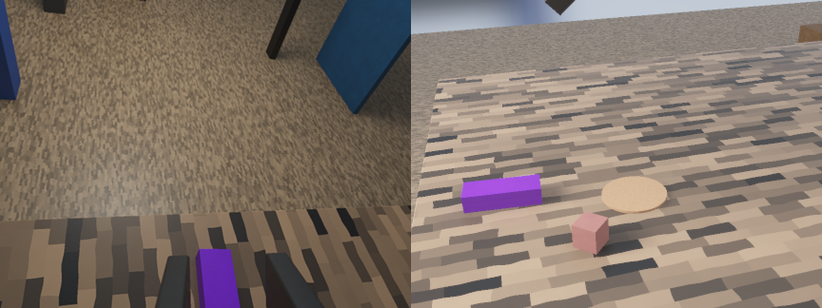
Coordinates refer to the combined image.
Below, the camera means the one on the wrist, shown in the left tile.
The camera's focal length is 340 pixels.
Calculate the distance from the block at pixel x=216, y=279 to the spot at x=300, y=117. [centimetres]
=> approx 166.2cm
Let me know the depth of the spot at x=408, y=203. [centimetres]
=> The depth is 168.8cm.
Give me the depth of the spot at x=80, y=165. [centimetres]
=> The spot at x=80, y=165 sits about 139.4cm away.
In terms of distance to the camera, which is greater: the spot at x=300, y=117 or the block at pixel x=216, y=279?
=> The spot at x=300, y=117, I'd say.
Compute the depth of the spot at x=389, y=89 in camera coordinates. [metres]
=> 2.437m, roughly.
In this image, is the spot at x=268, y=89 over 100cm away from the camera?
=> yes
